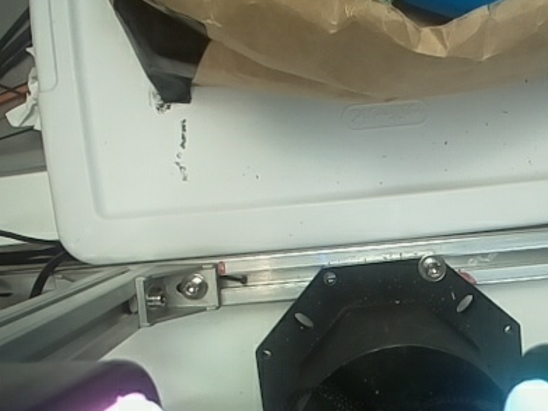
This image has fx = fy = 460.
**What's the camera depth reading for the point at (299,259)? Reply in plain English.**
That's 290mm.

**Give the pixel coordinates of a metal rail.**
(270,285)

